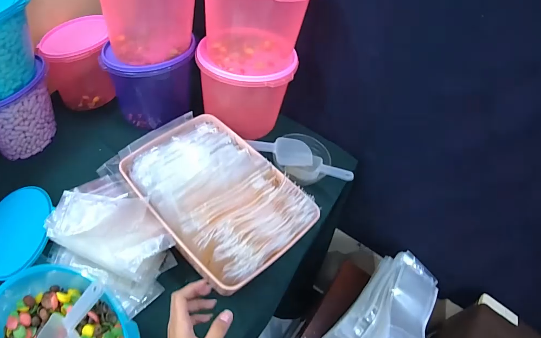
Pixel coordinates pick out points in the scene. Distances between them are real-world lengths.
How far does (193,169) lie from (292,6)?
339 mm

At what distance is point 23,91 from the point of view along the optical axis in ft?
1.728

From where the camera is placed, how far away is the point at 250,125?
0.758 metres

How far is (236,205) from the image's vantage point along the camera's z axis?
1.730ft

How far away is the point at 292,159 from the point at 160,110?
323 millimetres

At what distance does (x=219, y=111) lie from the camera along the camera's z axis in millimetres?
730

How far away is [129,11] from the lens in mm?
575

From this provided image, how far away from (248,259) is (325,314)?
512 millimetres

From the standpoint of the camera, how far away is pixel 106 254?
45.6cm

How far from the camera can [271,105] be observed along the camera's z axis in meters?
0.733

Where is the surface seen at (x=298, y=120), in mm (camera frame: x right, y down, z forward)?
(71, -123, 839)

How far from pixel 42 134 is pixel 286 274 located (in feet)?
2.004

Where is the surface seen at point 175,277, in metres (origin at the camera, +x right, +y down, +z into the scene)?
(-0.161, 0.185, 0.532)

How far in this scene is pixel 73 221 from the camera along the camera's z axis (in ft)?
1.551

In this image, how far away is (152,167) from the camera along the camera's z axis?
57.7cm

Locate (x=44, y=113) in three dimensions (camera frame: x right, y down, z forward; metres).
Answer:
(-0.503, -0.131, 0.616)
